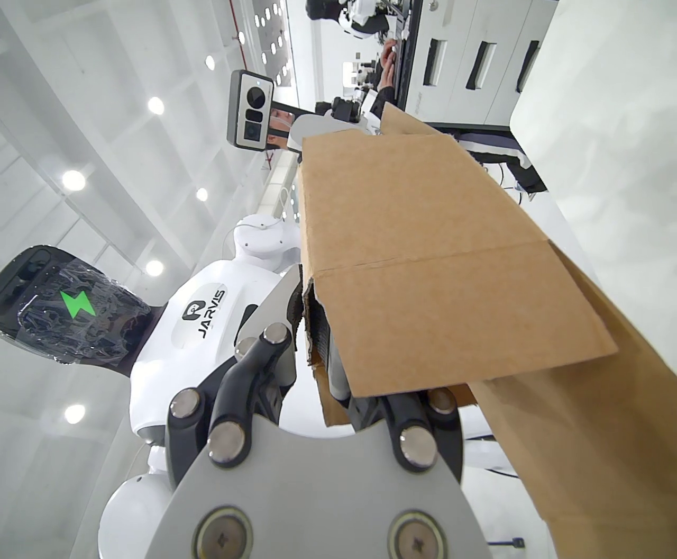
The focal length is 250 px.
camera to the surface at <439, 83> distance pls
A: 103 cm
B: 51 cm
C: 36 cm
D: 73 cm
D
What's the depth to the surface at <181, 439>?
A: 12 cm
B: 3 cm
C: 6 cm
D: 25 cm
C
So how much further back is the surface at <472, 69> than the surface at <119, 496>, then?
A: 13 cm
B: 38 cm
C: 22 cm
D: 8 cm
B
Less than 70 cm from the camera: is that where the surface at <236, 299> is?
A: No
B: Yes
B
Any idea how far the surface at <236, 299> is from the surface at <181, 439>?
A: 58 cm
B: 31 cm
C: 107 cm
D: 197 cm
B
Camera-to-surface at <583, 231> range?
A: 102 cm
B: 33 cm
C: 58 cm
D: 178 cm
B
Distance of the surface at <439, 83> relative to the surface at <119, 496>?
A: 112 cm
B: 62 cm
A
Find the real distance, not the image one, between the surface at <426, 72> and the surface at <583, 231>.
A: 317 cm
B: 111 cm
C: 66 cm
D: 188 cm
C
